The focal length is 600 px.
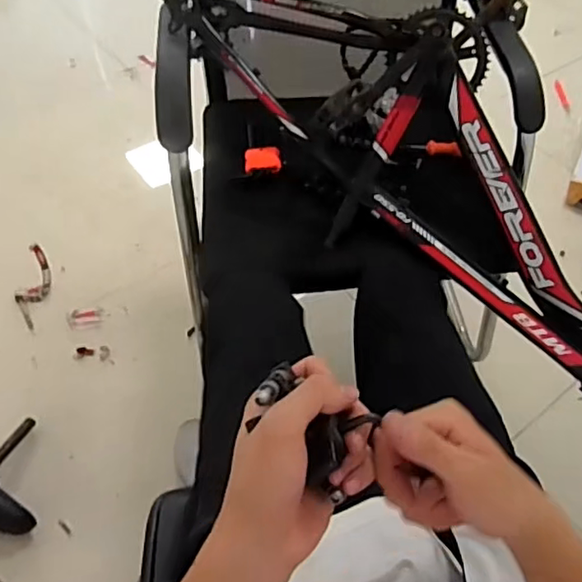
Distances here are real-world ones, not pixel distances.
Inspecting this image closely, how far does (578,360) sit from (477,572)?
422 millimetres

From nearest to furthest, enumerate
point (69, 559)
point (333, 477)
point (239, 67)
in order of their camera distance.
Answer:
point (333, 477) < point (239, 67) < point (69, 559)

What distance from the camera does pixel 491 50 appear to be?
863 millimetres

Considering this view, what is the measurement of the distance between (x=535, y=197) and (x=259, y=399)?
1.483 meters

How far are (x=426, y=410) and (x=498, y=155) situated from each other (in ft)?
1.824

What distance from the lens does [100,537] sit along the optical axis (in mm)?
1086

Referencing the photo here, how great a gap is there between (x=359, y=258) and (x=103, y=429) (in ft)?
2.095

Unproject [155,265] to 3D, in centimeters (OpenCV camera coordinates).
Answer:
(-29.1, -6.7, 142.7)

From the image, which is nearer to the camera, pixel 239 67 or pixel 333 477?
pixel 333 477

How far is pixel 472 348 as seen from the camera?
4.013 feet

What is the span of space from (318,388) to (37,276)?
4.001 feet

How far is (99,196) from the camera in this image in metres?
1.546

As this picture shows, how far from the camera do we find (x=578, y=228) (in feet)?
4.759

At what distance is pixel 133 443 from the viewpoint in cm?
118.1

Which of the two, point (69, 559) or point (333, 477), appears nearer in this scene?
point (333, 477)

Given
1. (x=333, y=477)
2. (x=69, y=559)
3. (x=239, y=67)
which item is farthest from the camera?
(x=69, y=559)

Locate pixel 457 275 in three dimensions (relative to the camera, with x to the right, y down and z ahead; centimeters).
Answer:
(24.3, -2.6, 83.0)

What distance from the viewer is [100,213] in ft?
4.982

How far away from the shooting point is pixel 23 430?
116.8cm

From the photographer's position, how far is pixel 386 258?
824 mm

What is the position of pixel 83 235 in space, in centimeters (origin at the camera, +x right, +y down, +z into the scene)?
(-46.8, -13.9, 148.5)

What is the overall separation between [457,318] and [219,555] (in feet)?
3.416
